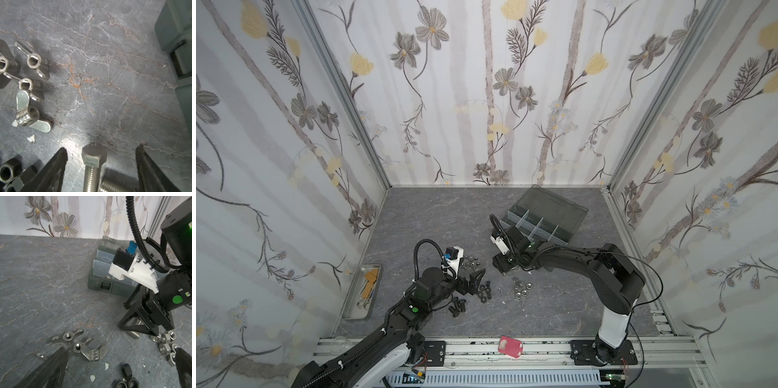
The surface at (171,376) is at a depth of 19.7 centimeters.
The range from the camera to the organizer box at pixel (105,284) is 29.9 centimeters.
The depth of the surface at (70,354) is 21.5 centimeters.
The range from the camera to the surface at (23,264) is 35.2 centimeters.
The range from the camera to the surface at (19,246) is 40.4 centimeters.
Of the two, the surface at (110,216) and the surface at (68,381), the one nearest the camera is the surface at (68,381).
Seen from the camera, the surface at (191,284) lies at a depth of 12.7 centimeters.
